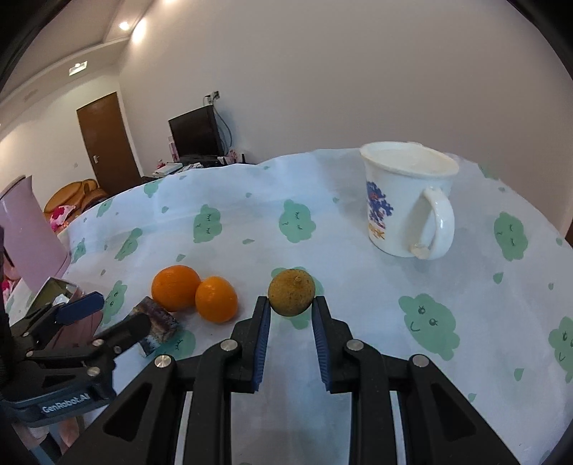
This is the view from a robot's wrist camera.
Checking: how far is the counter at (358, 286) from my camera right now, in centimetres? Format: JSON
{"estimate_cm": 18.3}

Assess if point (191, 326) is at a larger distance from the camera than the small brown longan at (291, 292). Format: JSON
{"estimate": true}

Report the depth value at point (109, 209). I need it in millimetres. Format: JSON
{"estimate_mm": 312}

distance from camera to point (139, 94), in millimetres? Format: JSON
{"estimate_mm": 2048}

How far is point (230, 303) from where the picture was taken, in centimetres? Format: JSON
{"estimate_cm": 16.3}

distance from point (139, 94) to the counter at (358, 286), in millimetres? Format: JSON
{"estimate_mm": 3644}

